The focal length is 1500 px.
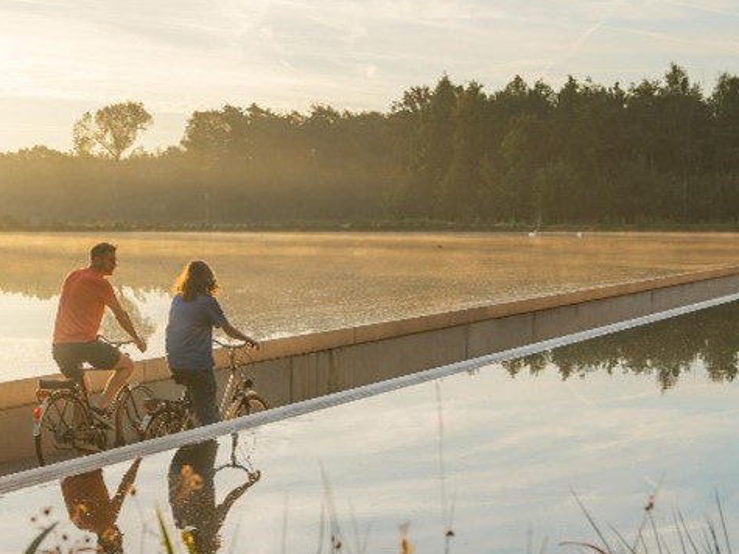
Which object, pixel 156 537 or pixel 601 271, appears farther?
pixel 601 271

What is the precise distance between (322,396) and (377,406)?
1748mm

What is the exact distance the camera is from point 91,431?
39.8 feet

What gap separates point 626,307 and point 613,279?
1344 cm

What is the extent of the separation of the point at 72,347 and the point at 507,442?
3.66 metres

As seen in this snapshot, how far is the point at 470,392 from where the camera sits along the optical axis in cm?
1595

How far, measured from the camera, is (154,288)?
42751 mm

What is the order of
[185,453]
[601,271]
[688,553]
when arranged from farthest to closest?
1. [601,271]
2. [185,453]
3. [688,553]

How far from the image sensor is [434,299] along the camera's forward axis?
111 ft

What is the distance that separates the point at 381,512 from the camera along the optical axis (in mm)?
9146

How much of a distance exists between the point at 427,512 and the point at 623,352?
38.5 feet

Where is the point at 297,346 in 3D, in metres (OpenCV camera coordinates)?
(-0.81, 0.79, 16.94)

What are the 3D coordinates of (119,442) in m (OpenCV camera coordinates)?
(-2.09, 1.38, 12.41)

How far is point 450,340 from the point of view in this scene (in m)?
21.3

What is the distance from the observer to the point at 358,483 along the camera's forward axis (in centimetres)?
1026

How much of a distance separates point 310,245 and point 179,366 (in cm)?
6499

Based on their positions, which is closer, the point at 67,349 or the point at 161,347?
the point at 67,349

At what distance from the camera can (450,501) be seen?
9.71 meters

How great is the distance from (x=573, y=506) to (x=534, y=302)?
14.7 m

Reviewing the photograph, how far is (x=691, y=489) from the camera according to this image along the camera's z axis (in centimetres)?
1032

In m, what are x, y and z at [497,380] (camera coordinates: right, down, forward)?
(1.46, 1.19, 17.17)

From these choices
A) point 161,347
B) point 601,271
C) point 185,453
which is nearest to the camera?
point 185,453

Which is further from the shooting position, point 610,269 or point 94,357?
point 610,269
